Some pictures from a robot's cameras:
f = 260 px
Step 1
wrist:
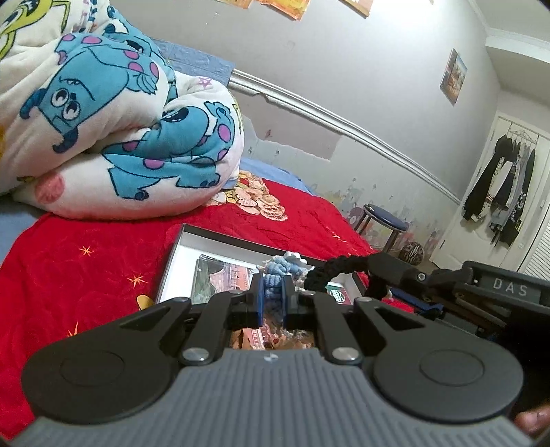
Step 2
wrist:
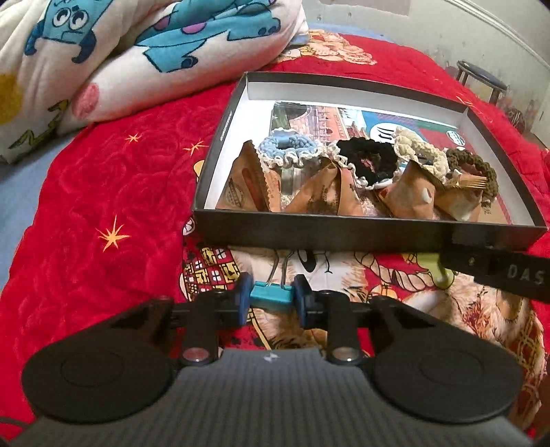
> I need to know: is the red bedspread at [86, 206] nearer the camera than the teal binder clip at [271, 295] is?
No.
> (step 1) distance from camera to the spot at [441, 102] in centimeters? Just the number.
156.8
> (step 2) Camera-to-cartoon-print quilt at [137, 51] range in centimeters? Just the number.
26.5
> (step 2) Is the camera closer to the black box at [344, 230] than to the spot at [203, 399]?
No.
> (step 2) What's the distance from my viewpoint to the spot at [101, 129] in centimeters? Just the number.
27.6
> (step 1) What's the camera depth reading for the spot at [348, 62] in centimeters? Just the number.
119.3
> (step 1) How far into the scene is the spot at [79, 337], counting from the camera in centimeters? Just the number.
5.4
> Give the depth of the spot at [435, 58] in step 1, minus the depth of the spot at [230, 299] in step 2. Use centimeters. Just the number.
123.4
